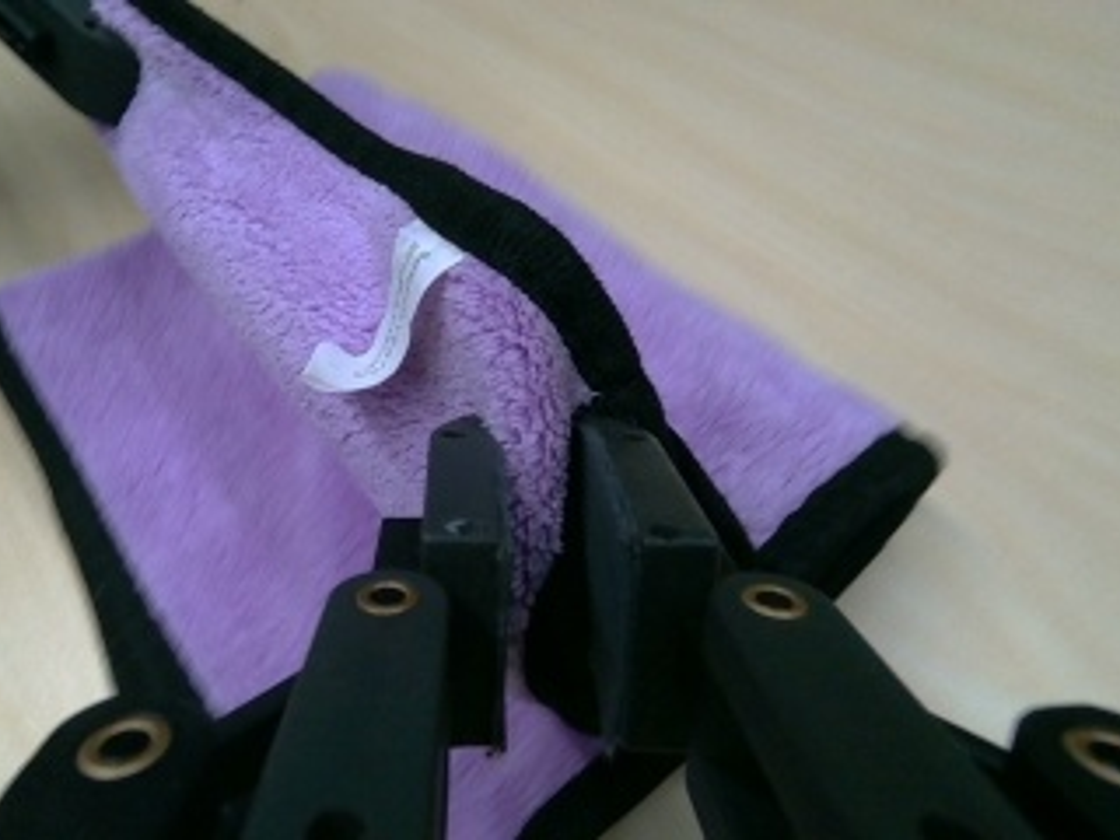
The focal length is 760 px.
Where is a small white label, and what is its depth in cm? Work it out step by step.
Pixel: (397, 316)
Edges: (334, 390), (442, 239)
Apparent size = sqrt((442 - 334)^2 + (390 - 239)^2) = 186 px
Actual size: about 2.6 cm
Distance from the camera = focal length * actual size / apparent size = 760 * 2.6 / 186 = 10.6 cm
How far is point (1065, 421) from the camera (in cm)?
16.8
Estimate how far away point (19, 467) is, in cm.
19.8
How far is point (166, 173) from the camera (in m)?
0.160
